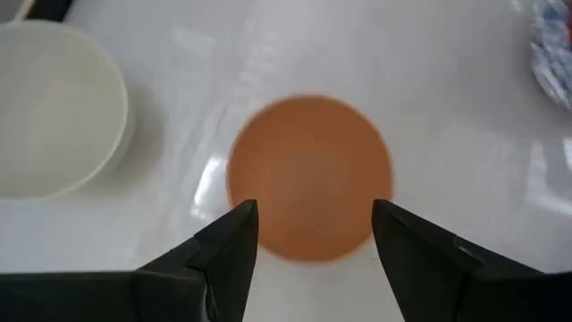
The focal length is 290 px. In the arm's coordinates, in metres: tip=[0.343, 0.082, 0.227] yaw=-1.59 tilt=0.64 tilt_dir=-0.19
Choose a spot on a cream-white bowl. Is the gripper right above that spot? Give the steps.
Cream-white bowl: at (49, 106)
Spot straight below the gripper: (274, 235)
Offset right in the picture ≈ -0.240 m
Offset up in the picture ≈ 0.128 m
Picture right, in the arm's axes = (cos(yaw), sin(yaw)) = (cos(-1.59), sin(-1.59)) = (-0.019, -1.000)
Picture up, in the arm's axes = (-sin(yaw), cos(yaw)) = (1.000, -0.019)
Move = offset right · picture right + offset up · picture up = -0.240 · (-0.019, -1.000) + 0.128 · (1.000, -0.019) = (0.133, 0.238) m
Target = tip + move = (0.343, 0.082) + (0.133, 0.238) = (0.476, 0.320) m
Distance to move = √(0.133² + 0.238²) = 0.273 m
Lined up (within 0.02 m)? 0.273 ≥ 0.02, so no
